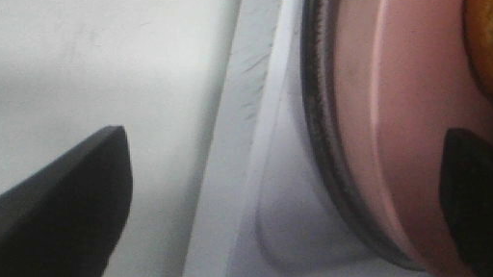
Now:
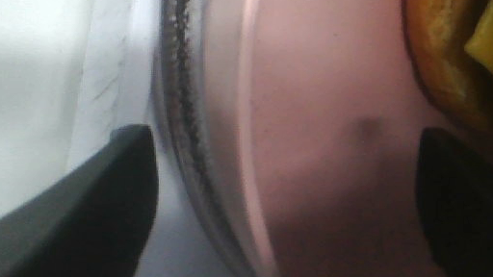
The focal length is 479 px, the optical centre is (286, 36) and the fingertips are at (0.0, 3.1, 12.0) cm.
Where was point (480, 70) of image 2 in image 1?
out of view
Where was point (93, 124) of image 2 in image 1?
[244, 89]
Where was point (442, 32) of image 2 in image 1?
out of view
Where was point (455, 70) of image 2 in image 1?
out of view
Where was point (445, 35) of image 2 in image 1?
out of view
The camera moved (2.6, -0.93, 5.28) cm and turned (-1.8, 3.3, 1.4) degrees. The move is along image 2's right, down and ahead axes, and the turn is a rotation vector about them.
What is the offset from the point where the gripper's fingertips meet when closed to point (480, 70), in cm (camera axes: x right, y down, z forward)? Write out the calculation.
In image 1: out of view, so can't triangulate
Depth by eye ≈ 16.3 cm
Right of the camera = (x − centre x) × depth ÷ focal length = (480 − 286) × 16.3 ÷ 479 = 6.6 cm
Down from the camera = (y − centre y) × depth ÷ focal length = (70 − 36) × 16.3 ÷ 479 = 1.2 cm
From the fingertips = (right, down, depth) − fingertips = (6.6, 1.2, 16.3) − (0.0, 3.1, 12.0) = (6.6, -1.9, 4.3) cm
Between the fingers? no
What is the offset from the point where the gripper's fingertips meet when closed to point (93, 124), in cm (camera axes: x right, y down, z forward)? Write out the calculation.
In image 1: (244, 89)
Lens distortion: small
With the camera's turn undone = (244, 89) rotated by (1.8, -3.3, -1.4) degrees = (217, 75)
Parallax in x = 217 − 93 = 124 px
Pixels from centre = 217 − 286 = -69 px
Depth = (focal length × move right − pixels from centre × move ahead) ÷ parallax = (479 × 2.6 − (-69) × 5.28) ÷ 124 = (1245.4 − (-364.32)) ÷ 124 = 1609.72 ÷ 124 = 13.0 cm
Right of the camera = (x − centre x) × depth ÷ focal length = (93 − 286) × 13.0 ÷ 479 = -5.2 cm
Down from the camera = (y − centre y) × depth ÷ focal length = (124 − 36) × 13.0 ÷ 479 = 2.4 cm
From the fingertips = (right, down, depth) − fingertips = (-5.2, 2.4, 13.0) − (0.0, 3.1, 12.0) = (-5.2, -0.7, 1.0) cm
Between the fingers? no
